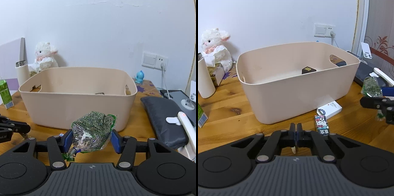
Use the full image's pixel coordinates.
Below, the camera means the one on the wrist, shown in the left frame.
From the viewpoint of this photo, pixel [120, 63] is 25.5 inches away.
The range from the camera to the dark pouch at [164, 121] is 10.4 inches.
The camera sees pixel [139, 120] at a depth of 13.1 inches.
Between the dark pouch at [164, 121] and the blue figurine at [139, 76], the distance is 14.5 inches.
Seen from the camera, the blue figurine at [139, 76] lies at a depth of 23.0 inches.
The 3D distance between pixel [84, 15] and pixel [64, 83] comes to 17.3 inches.
Taking pixel [66, 130] as the reference, pixel [43, 37] is farther away by 12.3 inches.
